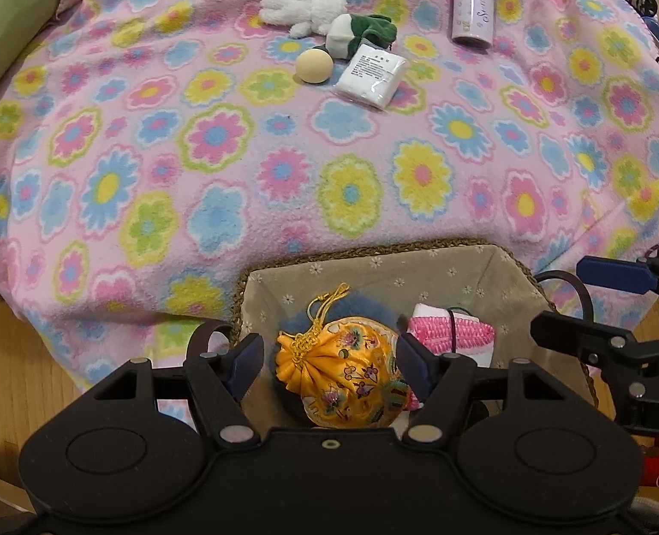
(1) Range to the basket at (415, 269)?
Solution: 250 millimetres
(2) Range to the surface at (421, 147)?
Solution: 253 millimetres
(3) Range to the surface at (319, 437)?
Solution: 60 millimetres
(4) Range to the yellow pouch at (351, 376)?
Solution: 182 millimetres
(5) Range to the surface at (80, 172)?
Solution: 221 millimetres
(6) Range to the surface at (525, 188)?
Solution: 259 millimetres
